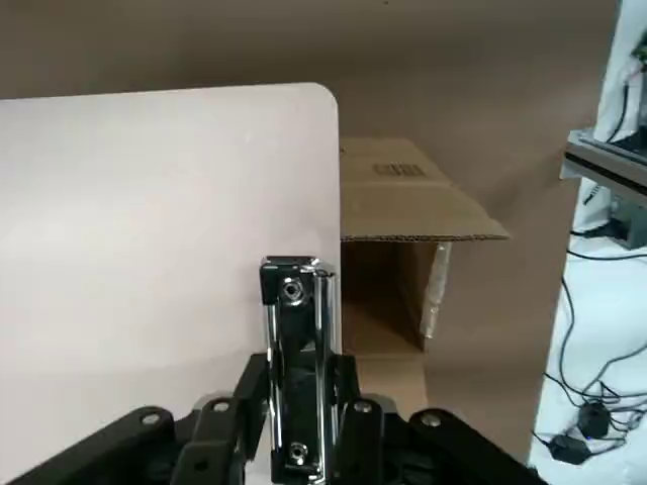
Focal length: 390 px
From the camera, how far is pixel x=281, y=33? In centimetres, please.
I'd estimate 49.4 centimetres.
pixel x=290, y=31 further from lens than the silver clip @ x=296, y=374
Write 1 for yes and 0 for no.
1
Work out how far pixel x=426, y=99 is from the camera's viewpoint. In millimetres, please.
Approximately 543 millimetres.
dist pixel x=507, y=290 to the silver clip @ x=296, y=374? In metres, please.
The distance is about 0.663 metres.
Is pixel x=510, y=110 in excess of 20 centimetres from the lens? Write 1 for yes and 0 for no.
1
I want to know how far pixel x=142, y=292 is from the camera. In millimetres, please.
Estimated at 145 millimetres.
